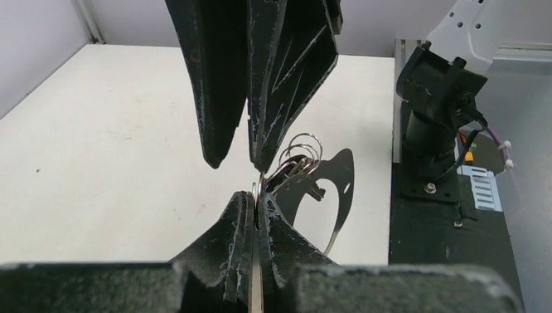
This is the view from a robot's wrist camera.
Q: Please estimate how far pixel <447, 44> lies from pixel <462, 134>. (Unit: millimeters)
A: 172 mm.
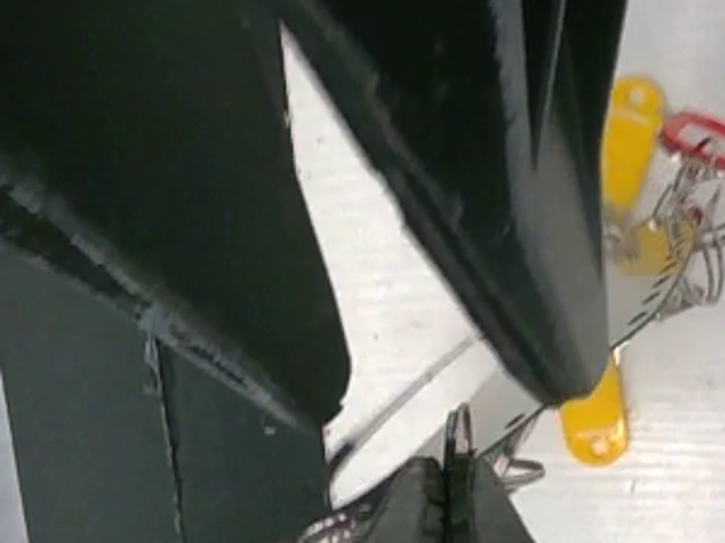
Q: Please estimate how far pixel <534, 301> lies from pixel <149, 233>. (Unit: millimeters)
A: 40 mm.
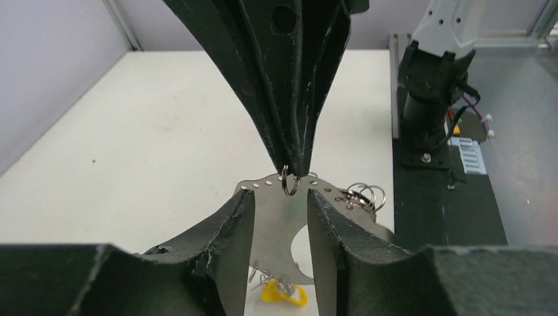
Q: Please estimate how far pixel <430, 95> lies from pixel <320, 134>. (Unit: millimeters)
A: 177 mm.
